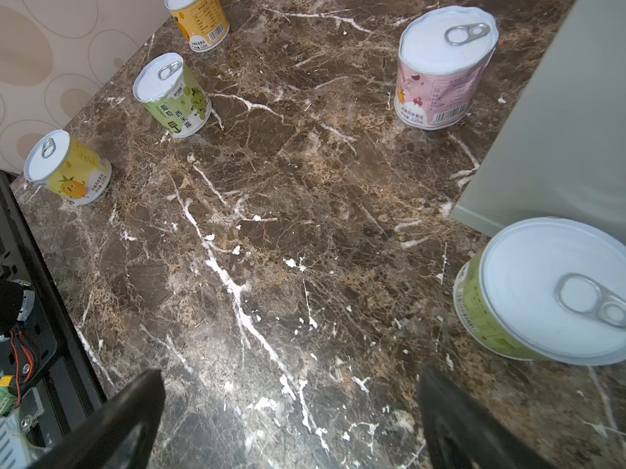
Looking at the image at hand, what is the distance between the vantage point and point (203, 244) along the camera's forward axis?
0.939 ft

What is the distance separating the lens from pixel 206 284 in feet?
0.880

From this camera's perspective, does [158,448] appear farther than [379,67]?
No

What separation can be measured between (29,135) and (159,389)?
2.087 feet

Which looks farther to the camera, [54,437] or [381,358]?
[54,437]

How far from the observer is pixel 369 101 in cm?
30.4

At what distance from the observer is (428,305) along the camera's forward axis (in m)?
0.222

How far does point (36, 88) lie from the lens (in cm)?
42.1

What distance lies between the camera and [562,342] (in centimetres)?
14.9

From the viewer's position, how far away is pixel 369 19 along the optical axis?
1.148ft

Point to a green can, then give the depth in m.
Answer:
[556, 292], 0.157 m

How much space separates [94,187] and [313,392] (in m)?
0.376

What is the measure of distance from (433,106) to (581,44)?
0.154m

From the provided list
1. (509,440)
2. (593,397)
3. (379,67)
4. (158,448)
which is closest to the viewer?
(509,440)

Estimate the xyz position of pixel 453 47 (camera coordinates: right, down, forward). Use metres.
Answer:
(0.115, -0.146, 0.228)

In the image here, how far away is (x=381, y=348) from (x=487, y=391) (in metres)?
0.072

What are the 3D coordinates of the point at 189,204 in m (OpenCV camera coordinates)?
(-0.152, -0.034, 0.309)

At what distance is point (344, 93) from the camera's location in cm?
31.6
